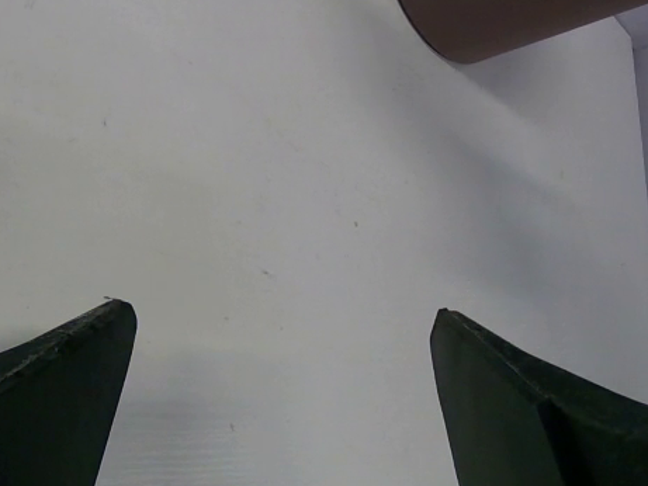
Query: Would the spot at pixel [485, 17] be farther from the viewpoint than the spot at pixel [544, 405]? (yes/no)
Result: yes
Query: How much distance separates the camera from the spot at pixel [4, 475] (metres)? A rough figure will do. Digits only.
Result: 0.09
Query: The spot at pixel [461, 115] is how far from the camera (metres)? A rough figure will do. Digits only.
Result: 0.45
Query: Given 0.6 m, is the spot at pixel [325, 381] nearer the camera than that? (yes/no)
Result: yes
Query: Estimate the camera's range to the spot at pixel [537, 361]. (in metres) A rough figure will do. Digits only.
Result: 0.10
